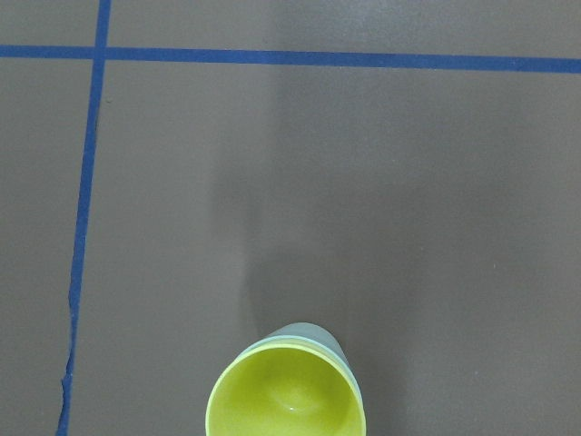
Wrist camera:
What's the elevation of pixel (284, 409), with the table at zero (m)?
0.026
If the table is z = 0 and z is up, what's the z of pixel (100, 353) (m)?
0.000
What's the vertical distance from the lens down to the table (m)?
0.304
